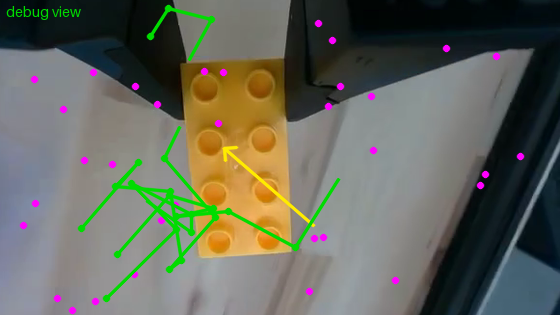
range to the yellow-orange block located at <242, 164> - 96 millimeters
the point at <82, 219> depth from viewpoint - 166 millimeters
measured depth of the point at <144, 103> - 158 millimeters
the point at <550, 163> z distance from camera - 182 millimeters
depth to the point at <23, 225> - 162 millimeters
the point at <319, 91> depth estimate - 79 millimeters
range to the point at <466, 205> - 198 millimeters
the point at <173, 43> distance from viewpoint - 84 millimeters
